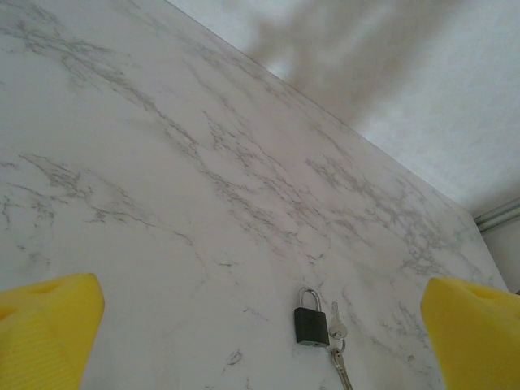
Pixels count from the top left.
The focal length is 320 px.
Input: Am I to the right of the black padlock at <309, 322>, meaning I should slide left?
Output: No.
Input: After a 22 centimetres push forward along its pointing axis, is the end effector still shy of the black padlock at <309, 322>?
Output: No.
